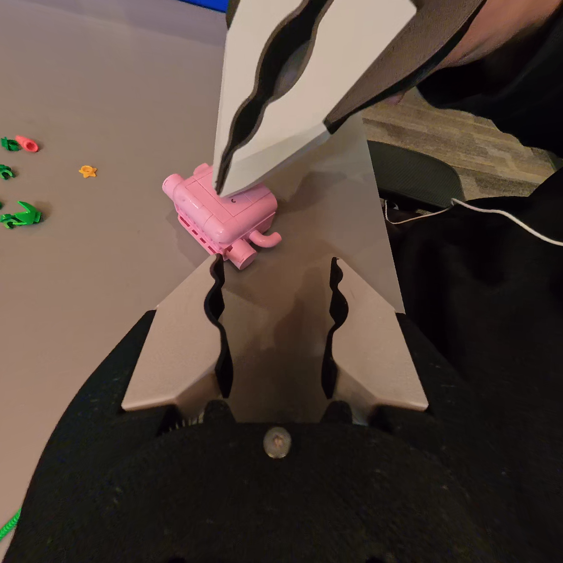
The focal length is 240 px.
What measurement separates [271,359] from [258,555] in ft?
0.378

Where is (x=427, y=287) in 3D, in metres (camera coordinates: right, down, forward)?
(0.119, 0.005, 0.194)

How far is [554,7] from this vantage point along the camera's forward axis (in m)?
0.123

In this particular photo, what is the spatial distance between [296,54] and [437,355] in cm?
13.8

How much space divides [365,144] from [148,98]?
0.685ft

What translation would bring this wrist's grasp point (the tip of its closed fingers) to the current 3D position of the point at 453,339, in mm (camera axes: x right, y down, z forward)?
(122, 56, 14)

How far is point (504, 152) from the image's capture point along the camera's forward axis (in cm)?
174.0

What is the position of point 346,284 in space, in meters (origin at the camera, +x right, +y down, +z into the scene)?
(0.030, 0.001, 0.107)

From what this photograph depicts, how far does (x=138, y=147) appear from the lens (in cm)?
18.2

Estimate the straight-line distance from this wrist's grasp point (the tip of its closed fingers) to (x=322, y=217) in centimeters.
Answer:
7.4

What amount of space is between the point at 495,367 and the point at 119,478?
196 millimetres

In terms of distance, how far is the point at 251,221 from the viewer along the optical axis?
14.5 cm

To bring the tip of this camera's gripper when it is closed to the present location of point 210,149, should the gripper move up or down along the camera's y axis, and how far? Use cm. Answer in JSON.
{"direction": "up", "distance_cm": 9.7}

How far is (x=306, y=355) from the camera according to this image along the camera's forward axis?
0.520 ft

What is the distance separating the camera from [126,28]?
0.732ft

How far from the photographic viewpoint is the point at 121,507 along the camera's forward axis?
0.041 meters

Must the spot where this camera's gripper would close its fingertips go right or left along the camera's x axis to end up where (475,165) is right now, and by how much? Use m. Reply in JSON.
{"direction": "right", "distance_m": 1.305}

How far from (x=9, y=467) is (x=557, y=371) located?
0.284m

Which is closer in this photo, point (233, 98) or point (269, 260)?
point (233, 98)

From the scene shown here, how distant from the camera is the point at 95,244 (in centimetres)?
15.0

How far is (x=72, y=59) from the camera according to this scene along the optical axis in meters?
0.195

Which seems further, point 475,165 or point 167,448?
point 475,165

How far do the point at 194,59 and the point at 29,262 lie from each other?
0.235m

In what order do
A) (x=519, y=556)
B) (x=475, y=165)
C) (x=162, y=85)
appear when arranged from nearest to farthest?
1. (x=519, y=556)
2. (x=162, y=85)
3. (x=475, y=165)

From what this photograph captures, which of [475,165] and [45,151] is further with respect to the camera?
[475,165]

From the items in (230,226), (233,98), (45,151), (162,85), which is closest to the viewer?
(233,98)

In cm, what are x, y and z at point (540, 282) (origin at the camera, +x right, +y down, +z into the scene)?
(16.9, 0.0, 15.5)
